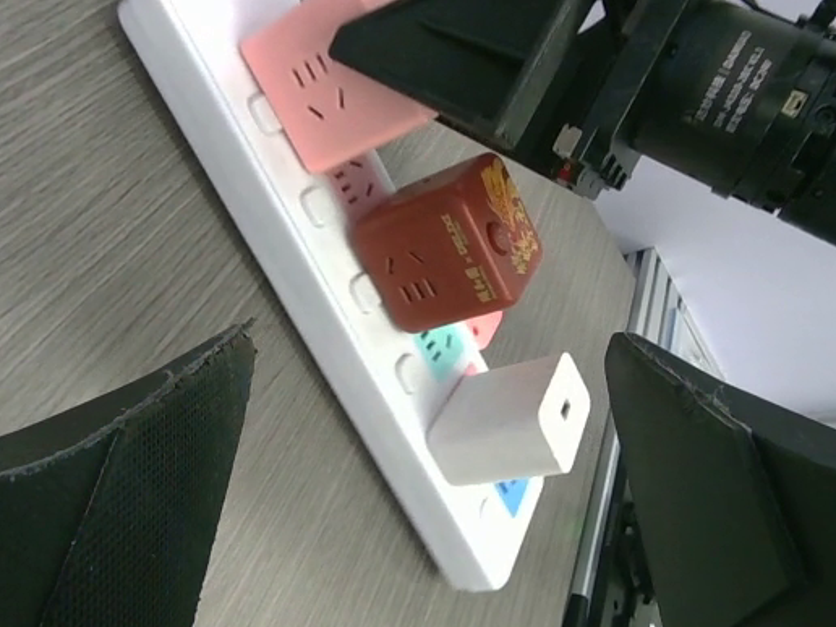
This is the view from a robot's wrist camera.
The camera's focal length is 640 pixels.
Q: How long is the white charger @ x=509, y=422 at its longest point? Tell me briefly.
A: 0.073 m, roughly.
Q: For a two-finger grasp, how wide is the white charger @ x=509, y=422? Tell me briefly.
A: Just about 0.050 m.
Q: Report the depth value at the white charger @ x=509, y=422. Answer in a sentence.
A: That's 0.261 m.
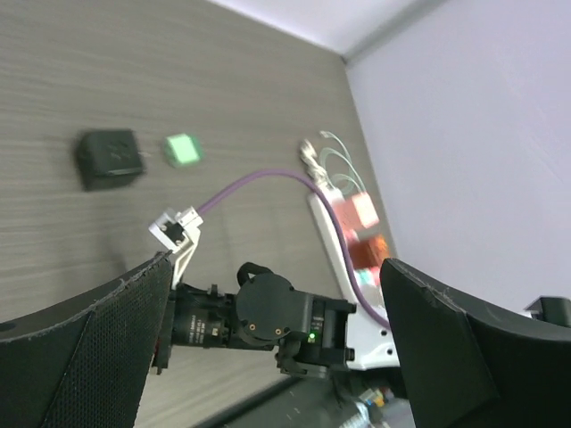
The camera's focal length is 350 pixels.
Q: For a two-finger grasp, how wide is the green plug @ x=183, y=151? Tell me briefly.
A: Just about 0.052 m.
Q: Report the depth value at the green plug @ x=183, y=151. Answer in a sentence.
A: That's 0.508 m.
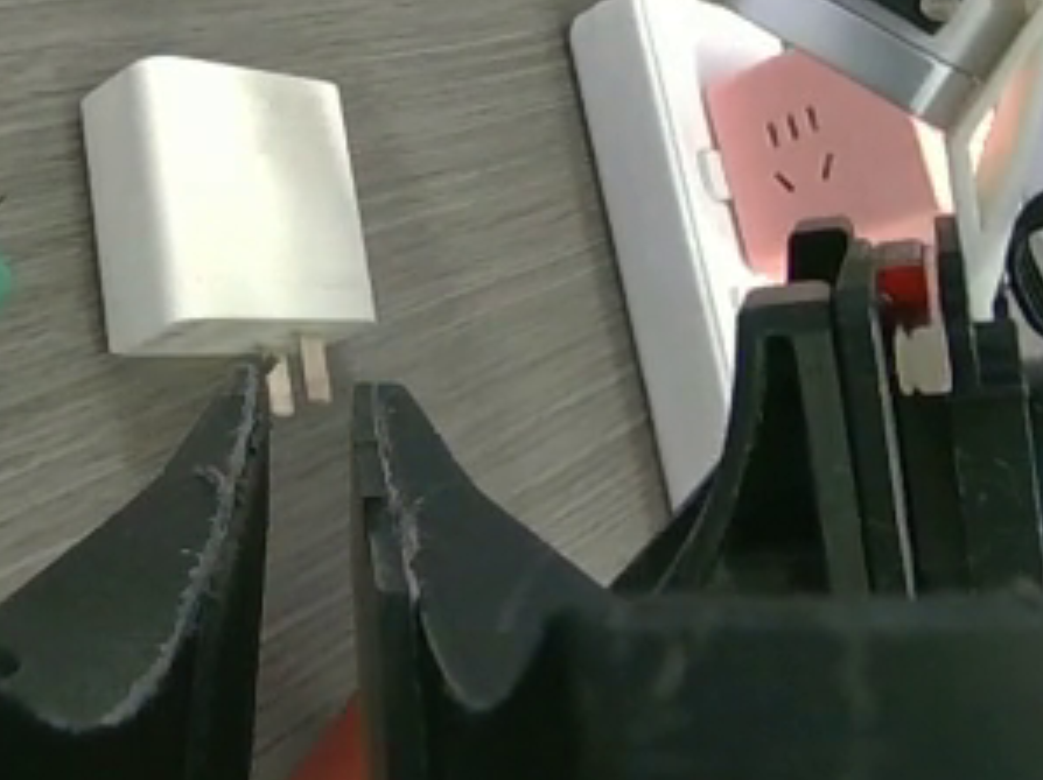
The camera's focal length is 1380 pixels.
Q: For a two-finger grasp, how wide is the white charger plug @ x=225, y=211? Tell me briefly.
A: Just about 0.056 m.
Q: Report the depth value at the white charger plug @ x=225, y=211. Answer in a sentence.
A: That's 0.279 m.
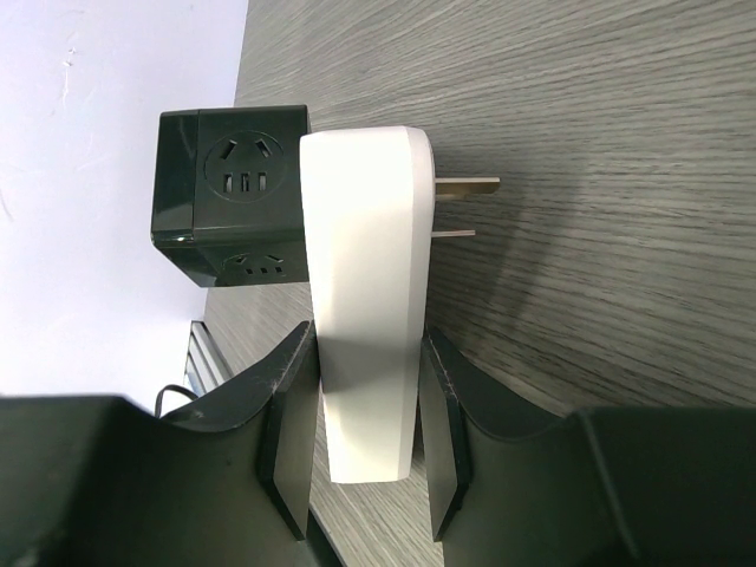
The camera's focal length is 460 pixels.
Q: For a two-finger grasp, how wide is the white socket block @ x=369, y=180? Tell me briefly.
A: Just about 0.030 m.
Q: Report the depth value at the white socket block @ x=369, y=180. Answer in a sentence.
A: That's 0.107 m.
